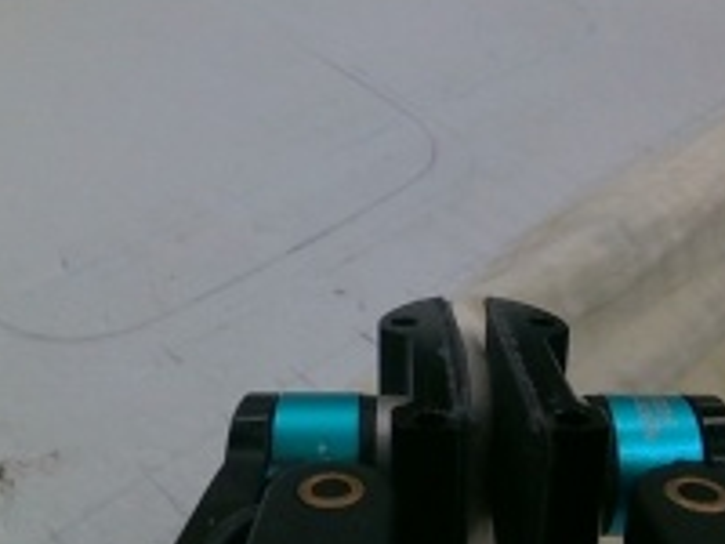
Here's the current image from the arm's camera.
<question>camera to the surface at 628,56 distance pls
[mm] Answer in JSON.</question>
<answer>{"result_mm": 320}</answer>
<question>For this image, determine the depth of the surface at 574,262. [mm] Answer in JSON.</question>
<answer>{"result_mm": 162}</answer>
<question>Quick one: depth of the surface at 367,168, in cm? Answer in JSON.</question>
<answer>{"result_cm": 23.6}</answer>
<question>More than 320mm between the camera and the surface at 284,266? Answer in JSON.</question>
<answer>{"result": false}</answer>
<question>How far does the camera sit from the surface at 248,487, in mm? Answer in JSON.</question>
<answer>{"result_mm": 78}</answer>
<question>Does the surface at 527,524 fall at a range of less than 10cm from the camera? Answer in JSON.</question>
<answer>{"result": true}</answer>
